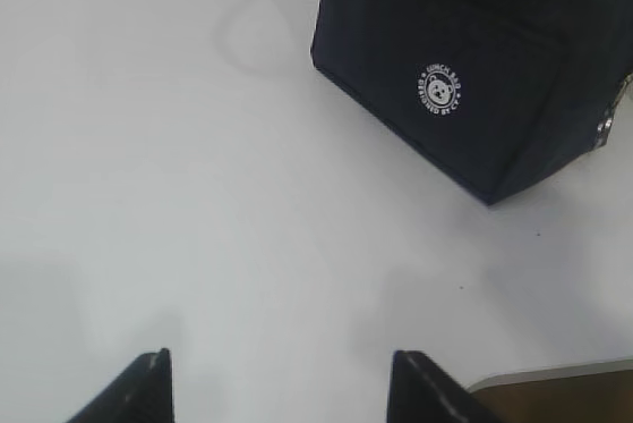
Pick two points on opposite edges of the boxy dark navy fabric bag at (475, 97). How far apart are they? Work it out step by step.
Actual size ≈ 17.8 cm
Edges: (355, 97), (618, 97)
Size in pixels = 618 - 355 = 263 px
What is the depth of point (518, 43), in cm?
29.9
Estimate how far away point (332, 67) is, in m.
0.45
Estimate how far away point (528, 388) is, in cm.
29.8
